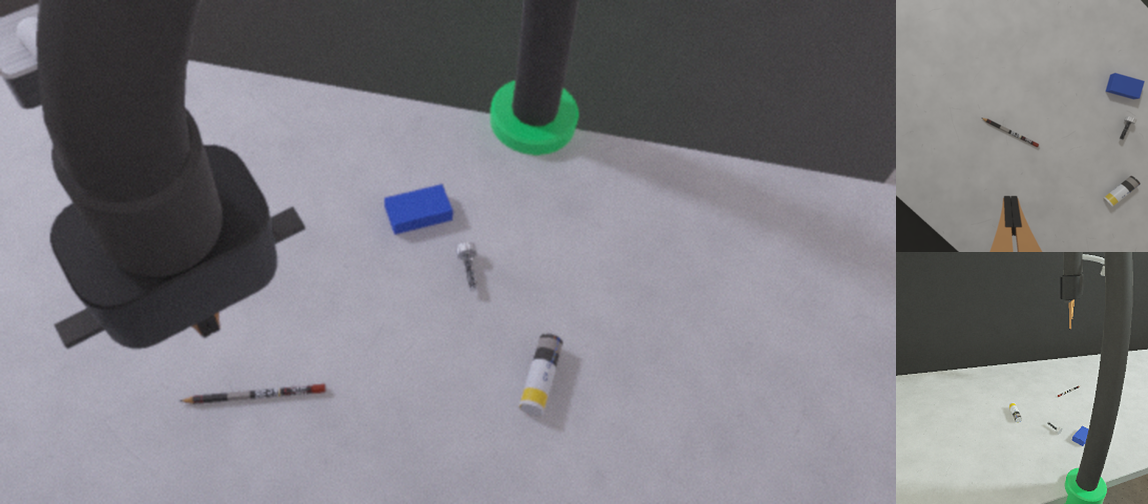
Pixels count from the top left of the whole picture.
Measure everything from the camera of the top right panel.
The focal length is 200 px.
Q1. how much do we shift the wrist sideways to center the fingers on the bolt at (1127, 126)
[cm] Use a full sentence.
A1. The TCP must translate sideways to align with the bolt at (1127, 126), by 23.4 cm to the right.

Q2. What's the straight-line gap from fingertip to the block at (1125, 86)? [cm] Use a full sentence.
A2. Measured at the fingertips, my distance to the block at (1125, 86) is 33.2 cm.

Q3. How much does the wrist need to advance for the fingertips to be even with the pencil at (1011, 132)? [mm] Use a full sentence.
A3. The along-axis distance from the fingertips to the pencil at (1011, 132) works out to 215 mm.

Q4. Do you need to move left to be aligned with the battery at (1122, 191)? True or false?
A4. false

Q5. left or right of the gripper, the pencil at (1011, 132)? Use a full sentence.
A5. The pencil at (1011, 132) lies to the gripper's right.

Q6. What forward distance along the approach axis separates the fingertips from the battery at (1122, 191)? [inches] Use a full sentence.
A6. Only counting the approach direction, the battery at (1122, 191) is forward of the fingertip plane by 7.5 in.

